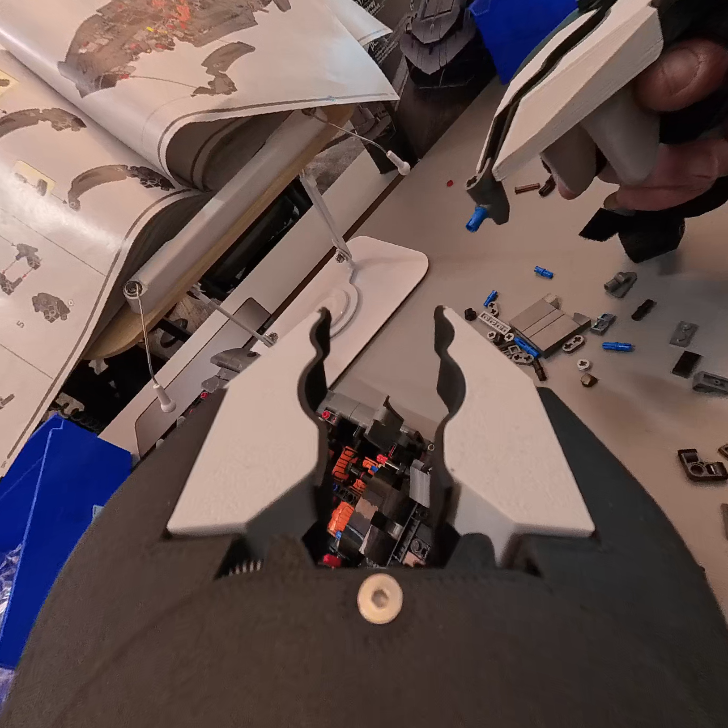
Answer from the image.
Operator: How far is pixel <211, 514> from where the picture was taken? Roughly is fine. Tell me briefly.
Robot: 7 cm from the camera.
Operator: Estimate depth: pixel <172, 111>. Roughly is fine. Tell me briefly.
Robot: Roughly 22 cm.
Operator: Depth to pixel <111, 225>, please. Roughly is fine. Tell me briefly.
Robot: Its depth is about 25 cm.
